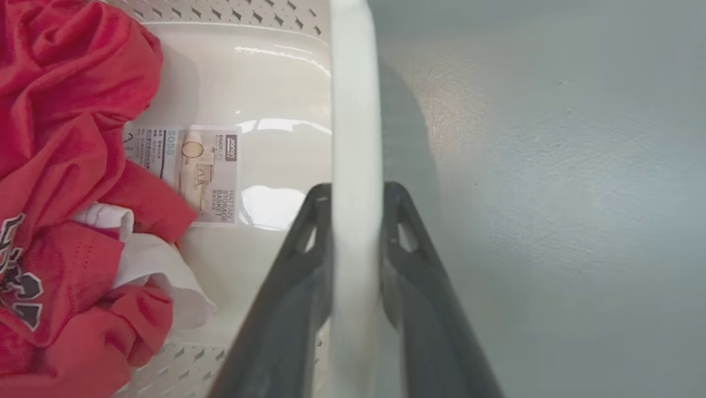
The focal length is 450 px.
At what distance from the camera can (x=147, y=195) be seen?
226 mm

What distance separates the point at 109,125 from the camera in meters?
0.210

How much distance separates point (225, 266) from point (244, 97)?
8.9 cm

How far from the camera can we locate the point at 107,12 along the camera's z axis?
199 mm

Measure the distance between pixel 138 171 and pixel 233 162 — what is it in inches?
1.77

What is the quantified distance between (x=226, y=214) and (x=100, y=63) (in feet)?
0.305

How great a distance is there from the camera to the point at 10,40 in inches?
7.60

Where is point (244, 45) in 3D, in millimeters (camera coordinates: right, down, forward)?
(-56, -80, 228)

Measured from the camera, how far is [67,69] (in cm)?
19.4

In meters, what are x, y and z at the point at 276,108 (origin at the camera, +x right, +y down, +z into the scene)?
(-0.039, -0.047, 0.229)

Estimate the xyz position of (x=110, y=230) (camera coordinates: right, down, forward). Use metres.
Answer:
(-0.109, 0.014, 0.208)

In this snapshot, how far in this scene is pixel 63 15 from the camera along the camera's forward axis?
0.645 ft

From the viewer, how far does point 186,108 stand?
237 mm

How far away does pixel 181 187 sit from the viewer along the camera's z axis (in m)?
0.241

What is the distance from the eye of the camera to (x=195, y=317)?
0.232 m
